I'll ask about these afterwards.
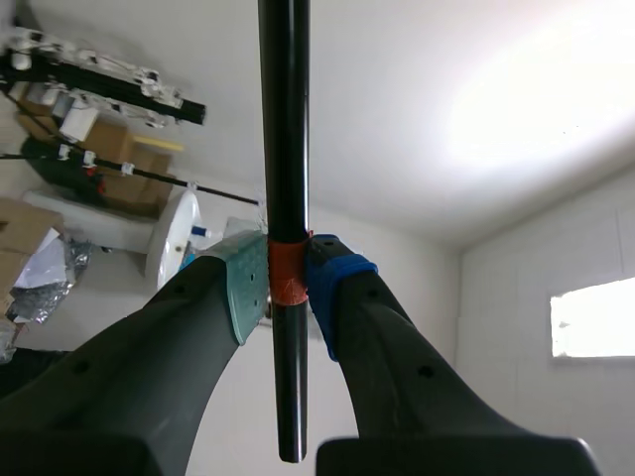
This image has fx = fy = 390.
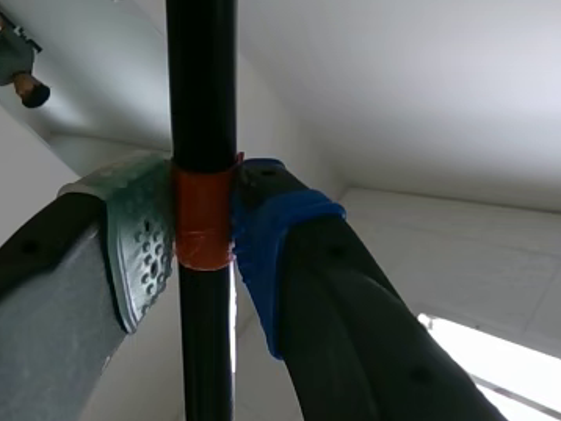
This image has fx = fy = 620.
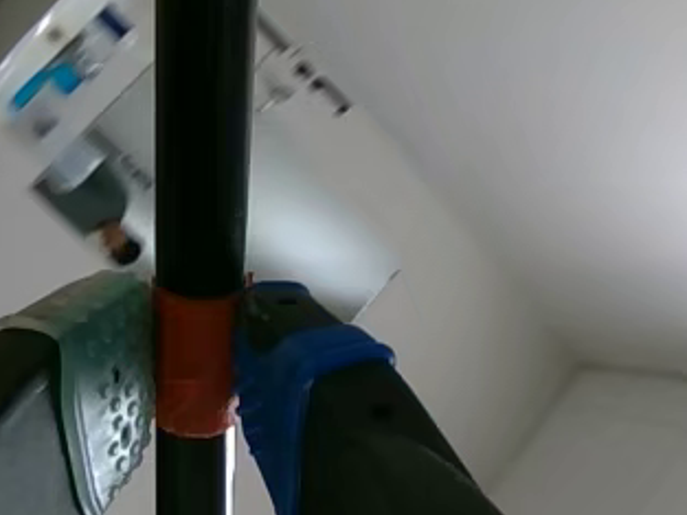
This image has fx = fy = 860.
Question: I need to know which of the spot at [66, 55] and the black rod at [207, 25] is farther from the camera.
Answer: The spot at [66, 55] is deeper.

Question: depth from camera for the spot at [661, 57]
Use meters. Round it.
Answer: Roughly 1.6 metres from the viewpoint.

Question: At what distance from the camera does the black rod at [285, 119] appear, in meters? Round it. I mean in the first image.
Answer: Depth: 0.1 metres.

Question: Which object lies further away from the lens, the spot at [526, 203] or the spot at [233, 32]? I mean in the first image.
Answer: The spot at [526, 203] is the more distant one.

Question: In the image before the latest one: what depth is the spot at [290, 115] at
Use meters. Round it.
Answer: I'd estimate 2.7 metres.

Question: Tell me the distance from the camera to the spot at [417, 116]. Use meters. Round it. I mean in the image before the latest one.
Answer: That's 2.1 metres.

